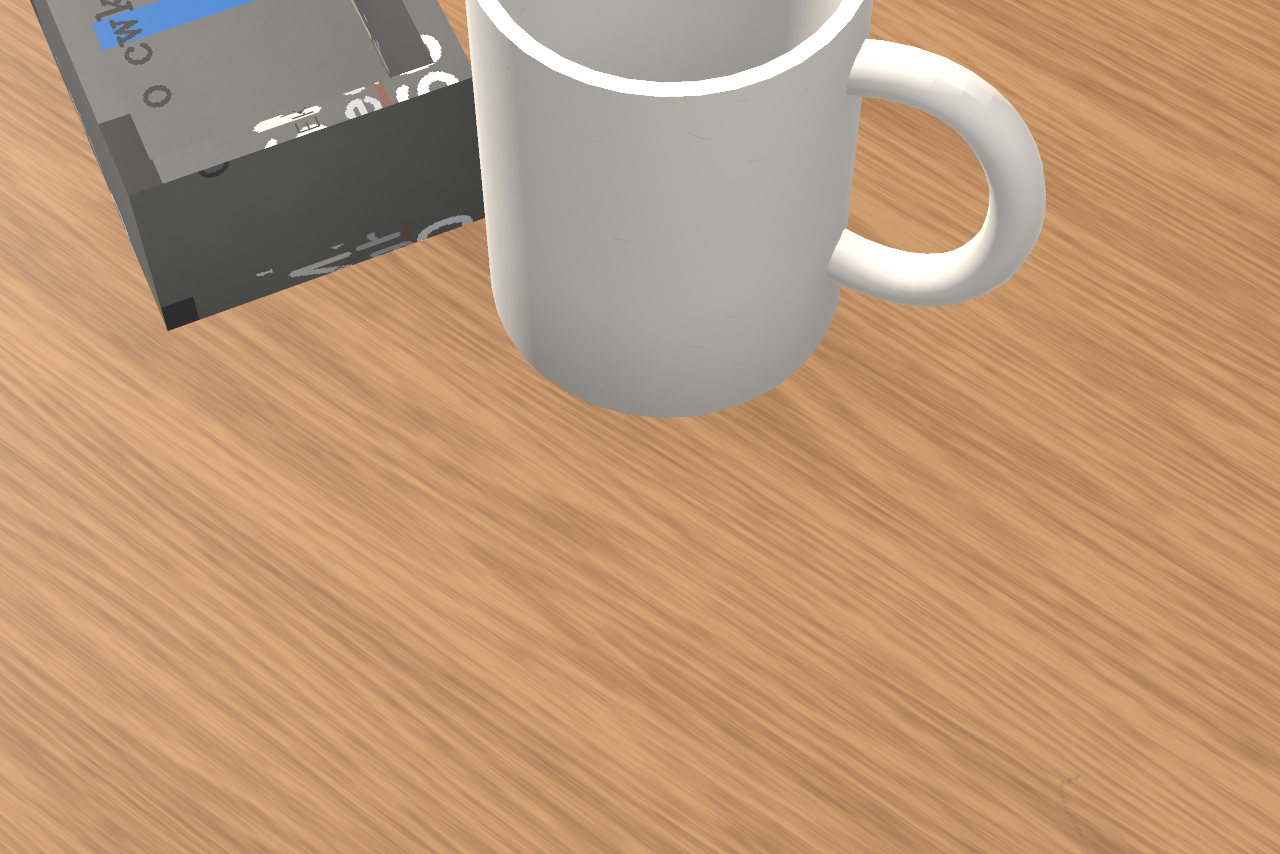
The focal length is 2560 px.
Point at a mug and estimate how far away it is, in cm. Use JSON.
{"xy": [709, 188], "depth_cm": 43.5}
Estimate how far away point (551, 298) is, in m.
0.48
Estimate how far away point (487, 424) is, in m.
0.50
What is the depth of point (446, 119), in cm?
49.1
